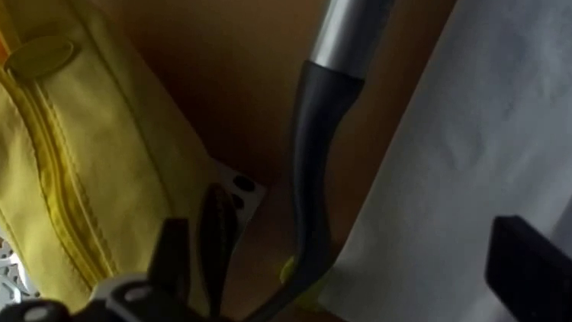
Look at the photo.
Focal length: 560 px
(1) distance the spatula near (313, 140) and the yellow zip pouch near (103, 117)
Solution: Roughly 8 cm.
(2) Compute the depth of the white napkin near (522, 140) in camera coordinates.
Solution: Roughly 23 cm.
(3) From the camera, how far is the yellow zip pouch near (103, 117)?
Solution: Roughly 20 cm.
